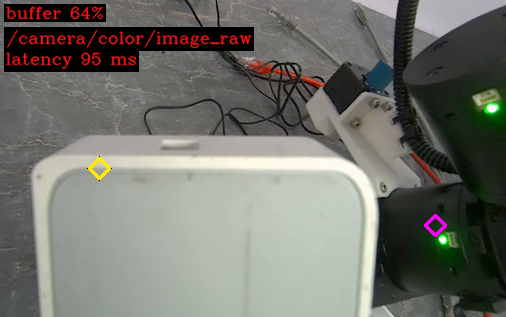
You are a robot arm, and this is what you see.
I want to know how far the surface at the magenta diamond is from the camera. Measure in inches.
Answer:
8.2 inches
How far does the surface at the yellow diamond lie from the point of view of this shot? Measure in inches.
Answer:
2.6 inches
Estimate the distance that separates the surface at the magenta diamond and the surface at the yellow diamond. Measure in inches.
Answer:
7.5 inches
